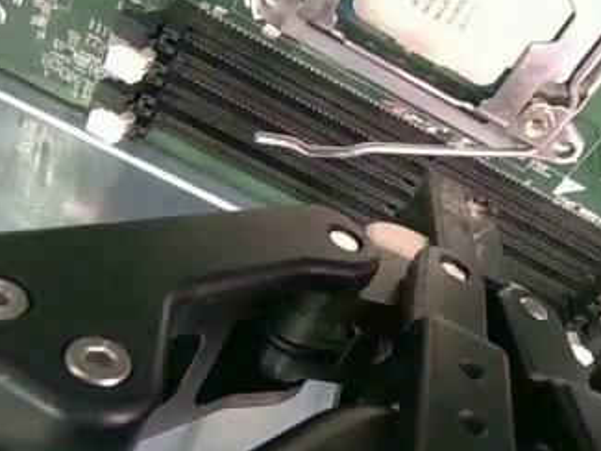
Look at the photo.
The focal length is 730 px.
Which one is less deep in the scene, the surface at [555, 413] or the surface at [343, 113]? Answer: surface at [555, 413]
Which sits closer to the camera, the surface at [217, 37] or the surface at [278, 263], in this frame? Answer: surface at [278, 263]
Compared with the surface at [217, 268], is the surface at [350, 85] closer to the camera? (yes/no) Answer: No.
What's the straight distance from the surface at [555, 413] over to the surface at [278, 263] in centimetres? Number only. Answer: 4.2
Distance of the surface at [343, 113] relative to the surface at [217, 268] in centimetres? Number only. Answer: 11.1
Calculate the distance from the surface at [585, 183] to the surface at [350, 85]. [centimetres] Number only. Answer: 6.9
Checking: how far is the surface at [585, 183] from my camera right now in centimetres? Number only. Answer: 19.4
